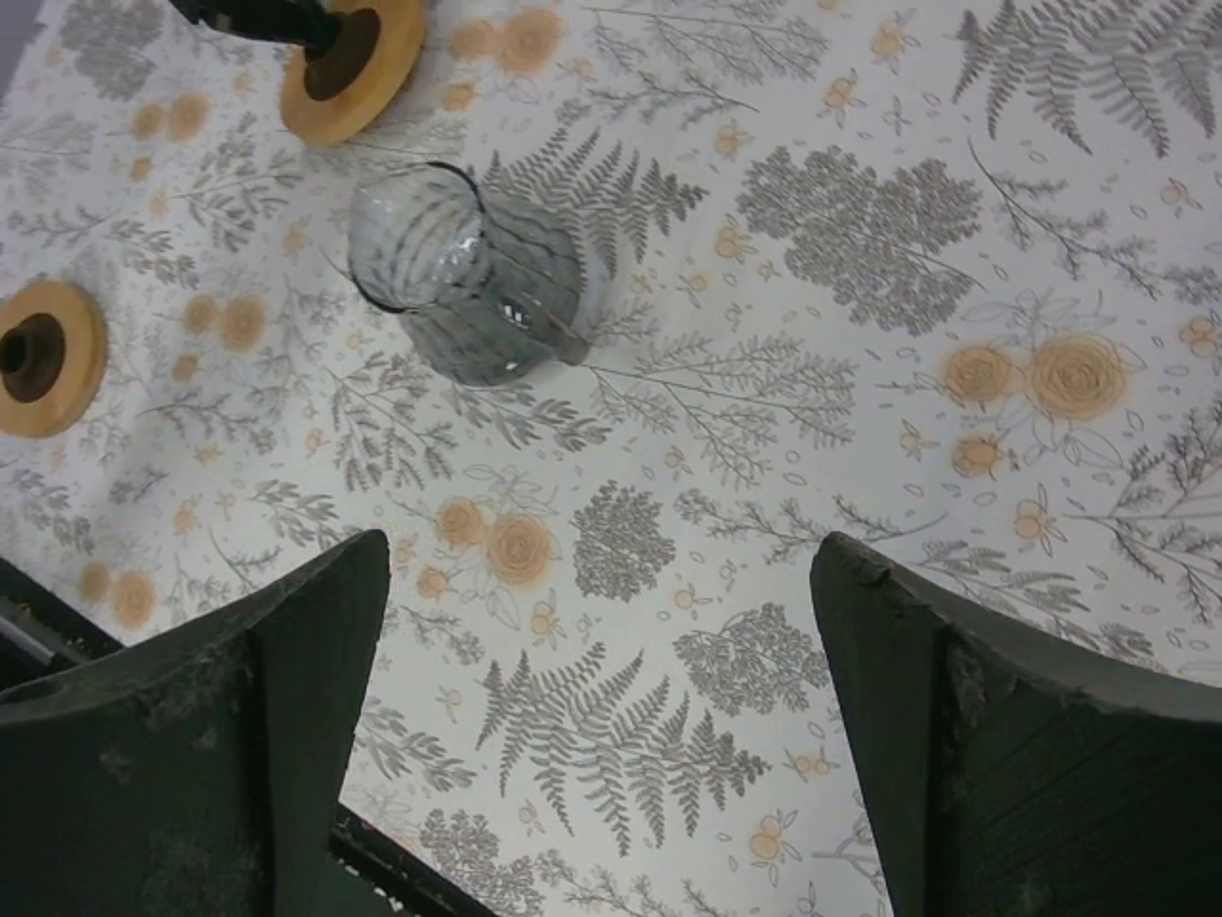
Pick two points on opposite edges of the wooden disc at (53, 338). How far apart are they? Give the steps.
True size ≈ 11.9 cm
Opposite edges: (53, 281), (53, 434)
Size in the image = 434 - 281 = 153 px
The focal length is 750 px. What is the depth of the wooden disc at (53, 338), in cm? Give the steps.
Depth = focal length * true size / size in the image = 750 * 11.9 / 153 = 58.3 cm
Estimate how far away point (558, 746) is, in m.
0.396
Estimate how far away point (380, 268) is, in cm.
35.5
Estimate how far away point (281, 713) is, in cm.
10.1
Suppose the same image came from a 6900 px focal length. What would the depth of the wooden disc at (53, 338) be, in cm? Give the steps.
Depth = focal length * true size / size in the image = 6900 * 11.9 / 153 = 536.7 cm
